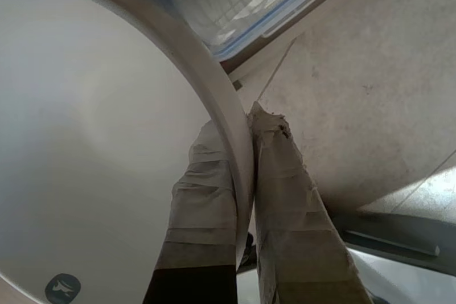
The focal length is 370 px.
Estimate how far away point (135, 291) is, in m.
0.127
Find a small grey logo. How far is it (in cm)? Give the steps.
Pixel: (64, 284)
Endpoints: (49, 280), (74, 297)
Apparent size = √((74 - 49)² + (297 - 280)²) = 30 px
Real size ≈ 1.1 cm
Depth = focal length × real size / apparent size = 370 × 1.1 / 30 = 13.6 cm
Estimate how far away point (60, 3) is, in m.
0.099
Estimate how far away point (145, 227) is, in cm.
13.8
